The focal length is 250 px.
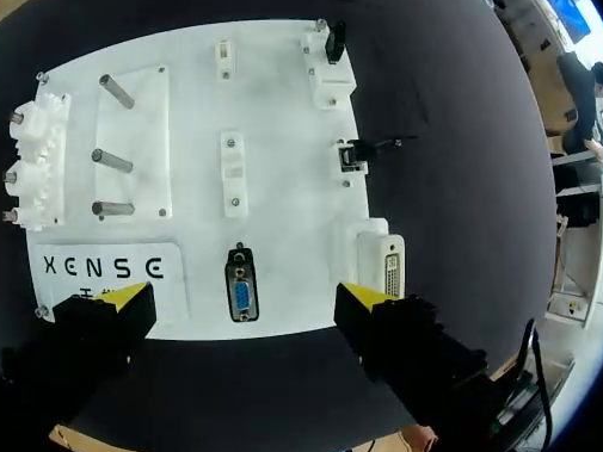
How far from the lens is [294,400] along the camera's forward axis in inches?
7.44

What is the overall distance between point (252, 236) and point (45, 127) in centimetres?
19.4

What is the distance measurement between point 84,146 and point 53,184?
43 millimetres

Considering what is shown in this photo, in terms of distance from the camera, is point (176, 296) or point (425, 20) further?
point (425, 20)

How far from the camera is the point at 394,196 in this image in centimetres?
19.8

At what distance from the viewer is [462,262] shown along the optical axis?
8.68 inches

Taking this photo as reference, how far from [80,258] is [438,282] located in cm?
30.9

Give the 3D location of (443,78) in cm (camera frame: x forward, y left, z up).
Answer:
(21.0, -16.6, 15.2)

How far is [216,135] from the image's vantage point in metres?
0.159

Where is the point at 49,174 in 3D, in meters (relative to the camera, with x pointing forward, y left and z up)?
(0.121, 0.196, 0.035)

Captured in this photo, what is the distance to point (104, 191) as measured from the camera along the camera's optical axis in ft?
0.452

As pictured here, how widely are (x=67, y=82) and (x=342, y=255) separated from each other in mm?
276

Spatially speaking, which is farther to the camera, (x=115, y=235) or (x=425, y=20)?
(x=425, y=20)

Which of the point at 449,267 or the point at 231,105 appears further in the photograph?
the point at 449,267

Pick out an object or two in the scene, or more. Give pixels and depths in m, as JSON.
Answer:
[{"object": "wide pin socket", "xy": [389, 266], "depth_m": 0.126}, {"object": "blue-faced multi-pin plug", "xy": [242, 298], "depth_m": 0.122}, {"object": "small black connector", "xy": [336, 39], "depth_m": 0.128}]

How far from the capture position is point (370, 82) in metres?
0.191

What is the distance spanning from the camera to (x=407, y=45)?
200 mm

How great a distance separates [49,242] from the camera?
131mm
